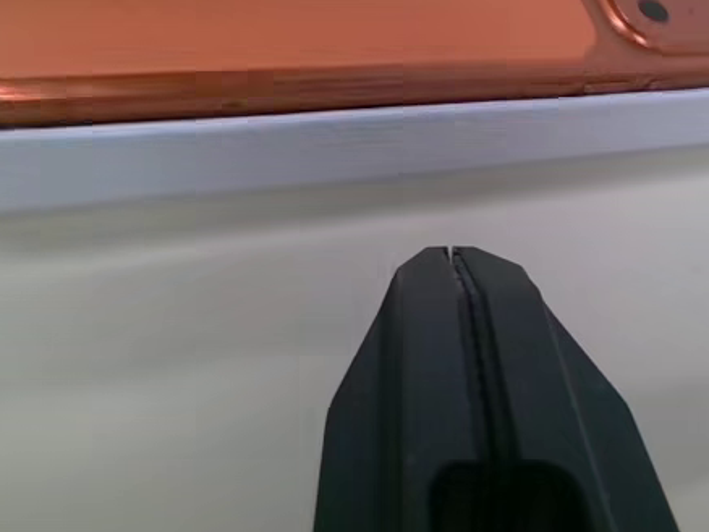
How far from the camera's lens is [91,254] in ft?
0.352

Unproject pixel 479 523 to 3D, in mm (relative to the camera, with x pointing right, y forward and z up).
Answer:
(12, 62, -24)

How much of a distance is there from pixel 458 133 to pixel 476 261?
4.2cm

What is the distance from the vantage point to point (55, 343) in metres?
0.101

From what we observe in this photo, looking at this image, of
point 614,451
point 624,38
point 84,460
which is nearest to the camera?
point 614,451

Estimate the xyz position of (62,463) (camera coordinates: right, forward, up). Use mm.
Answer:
(-41, 95, -28)

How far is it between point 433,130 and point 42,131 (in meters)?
0.065

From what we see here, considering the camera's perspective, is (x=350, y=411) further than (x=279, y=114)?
No

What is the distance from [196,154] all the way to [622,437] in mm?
79

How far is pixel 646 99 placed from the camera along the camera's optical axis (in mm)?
128

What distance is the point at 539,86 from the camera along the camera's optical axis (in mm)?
124

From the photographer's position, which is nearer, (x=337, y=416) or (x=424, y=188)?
(x=337, y=416)

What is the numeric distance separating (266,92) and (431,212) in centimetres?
3.9

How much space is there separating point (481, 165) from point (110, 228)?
0.238 ft

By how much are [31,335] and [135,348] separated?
0.60 inches

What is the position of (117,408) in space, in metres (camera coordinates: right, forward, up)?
(-0.035, 0.099, -0.021)

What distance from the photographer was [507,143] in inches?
5.03

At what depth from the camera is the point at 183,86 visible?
0.105 meters

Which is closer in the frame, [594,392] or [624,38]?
[594,392]

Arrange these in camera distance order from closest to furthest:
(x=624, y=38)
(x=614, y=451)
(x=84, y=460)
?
1. (x=614, y=451)
2. (x=84, y=460)
3. (x=624, y=38)

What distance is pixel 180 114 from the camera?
0.107 meters

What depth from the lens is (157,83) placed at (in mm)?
104

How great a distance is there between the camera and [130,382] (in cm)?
10.1
